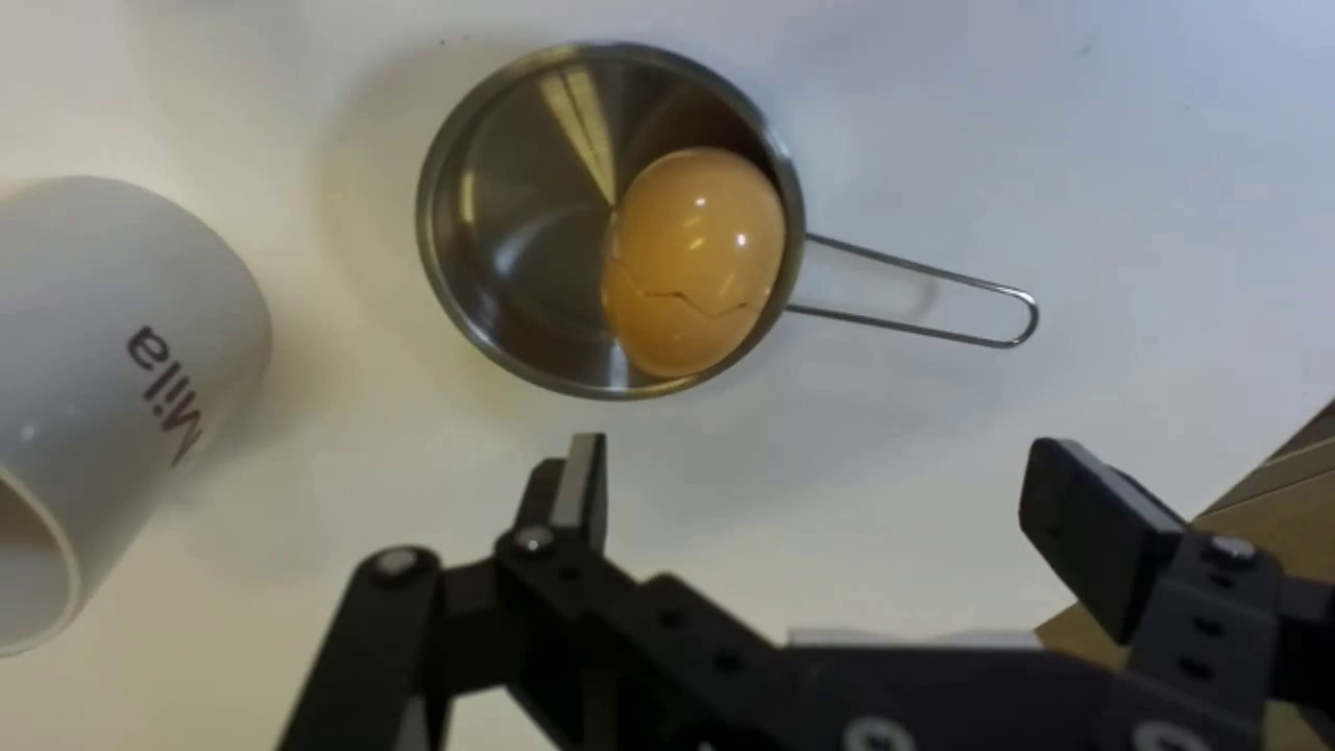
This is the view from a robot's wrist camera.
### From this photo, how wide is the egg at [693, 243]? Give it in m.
Approximately 0.044 metres

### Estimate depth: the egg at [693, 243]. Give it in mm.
Approximately 179 millimetres

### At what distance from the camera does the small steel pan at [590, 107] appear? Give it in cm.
Approximately 19.4 centimetres

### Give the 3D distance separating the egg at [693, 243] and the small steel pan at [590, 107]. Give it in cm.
Approximately 4.7 centimetres

